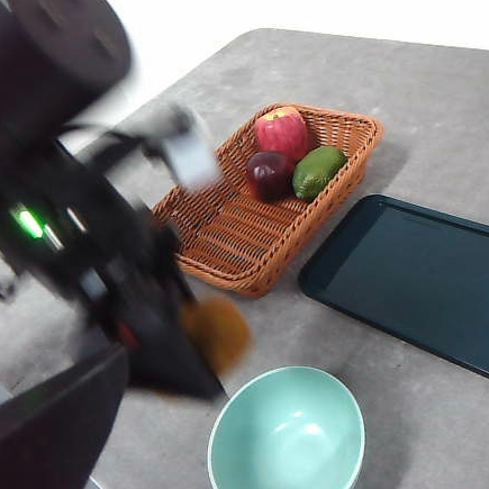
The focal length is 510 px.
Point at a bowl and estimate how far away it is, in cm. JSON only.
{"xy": [287, 442], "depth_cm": 43.1}
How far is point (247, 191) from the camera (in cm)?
66.8
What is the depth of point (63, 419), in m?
0.097
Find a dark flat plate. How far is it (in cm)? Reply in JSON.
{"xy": [450, 283], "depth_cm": 50.6}
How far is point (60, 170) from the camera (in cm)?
24.5
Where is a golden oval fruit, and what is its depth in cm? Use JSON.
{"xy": [217, 335], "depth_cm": 30.1}
